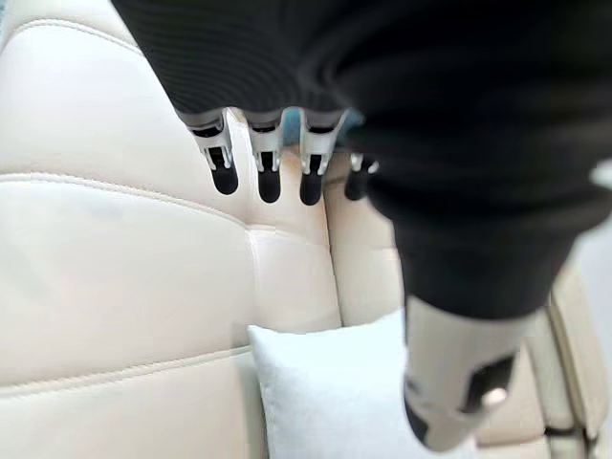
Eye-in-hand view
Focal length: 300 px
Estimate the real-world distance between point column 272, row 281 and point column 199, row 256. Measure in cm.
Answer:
That's roughly 12.5 centimetres.
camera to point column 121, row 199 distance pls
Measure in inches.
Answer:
It's about 11.4 inches away.
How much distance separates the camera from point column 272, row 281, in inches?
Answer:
Roughly 17.3 inches.
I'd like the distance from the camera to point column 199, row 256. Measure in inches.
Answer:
Roughly 13.6 inches from the viewpoint.
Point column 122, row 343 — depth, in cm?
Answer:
It's 26.7 centimetres away.
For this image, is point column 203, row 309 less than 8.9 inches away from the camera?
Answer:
no
